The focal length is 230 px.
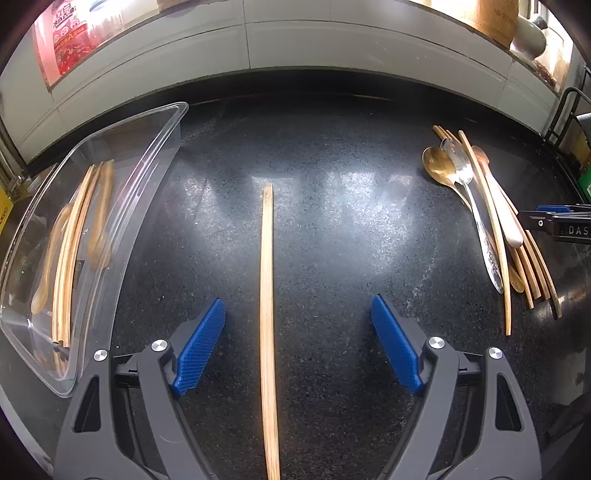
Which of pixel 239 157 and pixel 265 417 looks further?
pixel 239 157

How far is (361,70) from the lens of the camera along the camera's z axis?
0.253 metres

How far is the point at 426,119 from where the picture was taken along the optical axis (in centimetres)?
25.0

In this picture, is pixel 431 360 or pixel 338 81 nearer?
pixel 431 360

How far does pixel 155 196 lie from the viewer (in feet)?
0.568

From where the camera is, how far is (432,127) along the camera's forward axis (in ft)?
0.781

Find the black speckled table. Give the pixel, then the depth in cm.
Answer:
[332, 229], 15.0 cm

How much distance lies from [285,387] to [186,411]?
0.059 meters

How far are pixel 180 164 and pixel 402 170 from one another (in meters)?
0.212

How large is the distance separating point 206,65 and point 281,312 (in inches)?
13.66

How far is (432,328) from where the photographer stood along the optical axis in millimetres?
111

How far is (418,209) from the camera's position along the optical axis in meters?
0.159

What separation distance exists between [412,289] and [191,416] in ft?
0.492

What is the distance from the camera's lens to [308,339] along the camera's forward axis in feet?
0.368

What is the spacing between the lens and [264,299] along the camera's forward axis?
0.124 m

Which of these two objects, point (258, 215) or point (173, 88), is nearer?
point (258, 215)

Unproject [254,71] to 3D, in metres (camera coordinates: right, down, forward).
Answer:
(-0.059, -0.238, 0.255)

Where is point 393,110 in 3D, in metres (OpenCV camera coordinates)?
(0.136, -0.180, 0.258)

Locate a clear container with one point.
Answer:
(126, 197)
